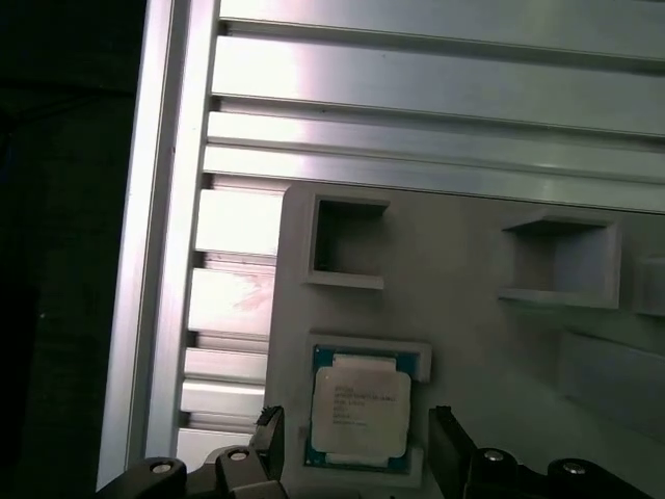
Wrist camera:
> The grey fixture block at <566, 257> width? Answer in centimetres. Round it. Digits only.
5
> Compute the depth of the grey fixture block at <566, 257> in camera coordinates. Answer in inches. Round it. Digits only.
7
